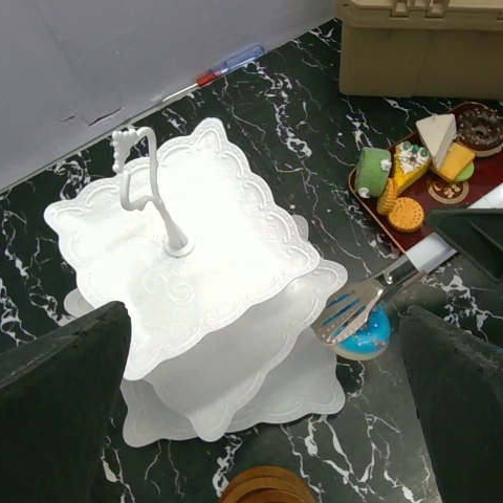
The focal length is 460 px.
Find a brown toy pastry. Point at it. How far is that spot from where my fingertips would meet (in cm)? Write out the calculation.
Where the fingertips would meet: pixel (263, 310), depth ≈ 14.9 cm
Brown toy pastry: pixel (407, 215), depth ≈ 58.2 cm
Forward = object depth - fingertip depth = 58.2 - 14.9 = 43.3 cm
Right of the fingertips ≈ 17.8 cm
Down from the fingertips ≈ -7.0 cm
Total distance = √(forward² + right² + down²) = √(43.3² + 17.8² + (-7.0)²) = 47.3 cm
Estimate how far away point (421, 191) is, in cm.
60.7
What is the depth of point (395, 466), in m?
0.49
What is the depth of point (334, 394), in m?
0.51
